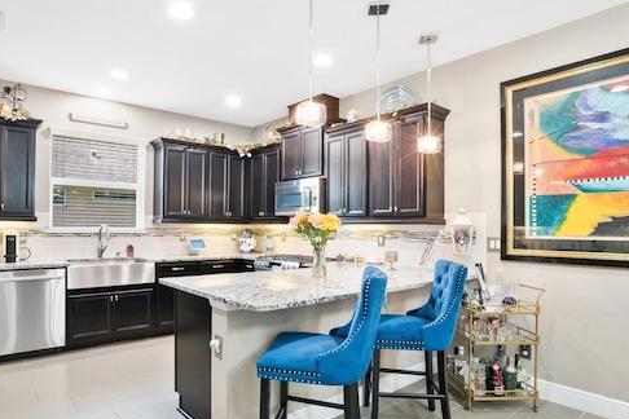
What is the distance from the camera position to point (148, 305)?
4569 millimetres

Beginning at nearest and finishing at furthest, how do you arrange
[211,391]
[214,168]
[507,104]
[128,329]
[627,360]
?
[211,391] → [627,360] → [507,104] → [128,329] → [214,168]

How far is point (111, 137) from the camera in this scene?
4.91m

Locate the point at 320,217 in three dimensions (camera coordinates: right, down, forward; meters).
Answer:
(0.03, 0.07, 2.90)

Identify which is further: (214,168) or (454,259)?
(214,168)

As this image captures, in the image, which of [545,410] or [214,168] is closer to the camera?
[545,410]

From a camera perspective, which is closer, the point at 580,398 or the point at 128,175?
the point at 580,398

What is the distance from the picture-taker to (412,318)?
107 inches

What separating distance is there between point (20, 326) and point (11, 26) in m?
2.83

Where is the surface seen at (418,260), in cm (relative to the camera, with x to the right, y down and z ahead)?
(107, 54, 415)

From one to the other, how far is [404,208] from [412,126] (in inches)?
32.4

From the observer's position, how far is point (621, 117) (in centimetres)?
306

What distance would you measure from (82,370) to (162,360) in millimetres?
742

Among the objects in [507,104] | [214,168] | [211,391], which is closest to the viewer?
[211,391]

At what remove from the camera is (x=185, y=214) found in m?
5.30

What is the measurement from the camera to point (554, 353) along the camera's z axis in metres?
3.30

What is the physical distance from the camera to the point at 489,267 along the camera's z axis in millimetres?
3670

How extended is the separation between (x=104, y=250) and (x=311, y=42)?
3.64 metres

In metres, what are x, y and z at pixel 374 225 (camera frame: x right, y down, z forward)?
(0.69, 0.20, 4.65)

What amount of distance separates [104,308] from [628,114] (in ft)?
16.9

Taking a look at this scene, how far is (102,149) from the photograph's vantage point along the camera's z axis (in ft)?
16.1

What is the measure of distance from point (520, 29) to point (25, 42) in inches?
168

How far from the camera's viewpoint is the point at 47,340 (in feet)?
12.5
